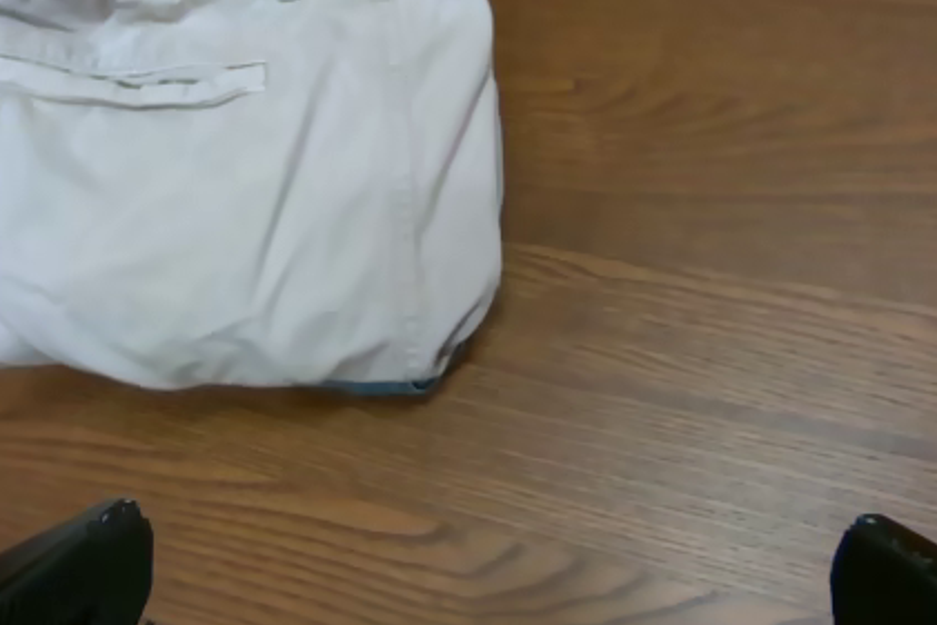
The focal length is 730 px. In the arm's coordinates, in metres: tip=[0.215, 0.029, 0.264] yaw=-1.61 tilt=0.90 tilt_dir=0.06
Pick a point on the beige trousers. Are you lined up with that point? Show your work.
Beige trousers: at (230, 150)
Spot straight below the gripper: (559, 599)
Gap right in the picture ≈ -0.140 m
Gap up in the picture ≈ 0.184 m
Picture right, in the arm's axes = (cos(yaw), sin(yaw)) = (cos(-1.61), sin(-1.61)) = (-0.039, -0.999)
Picture up, in the arm's axes = (-sin(yaw), cos(yaw)) = (0.999, -0.039)
Move = gap right × picture right + gap up × picture up = -0.140 × (-0.039, -0.999) + 0.184 × (0.999, -0.039) = (0.189, 0.133) m
New position = tip + move = (0.215, 0.029) + (0.189, 0.133) = (0.404, 0.162) m
Length of the move = √(0.189² + 0.133²) = 0.231 m
Lined up (within 0.02 m)? 0.231 ≥ 0.02, so no
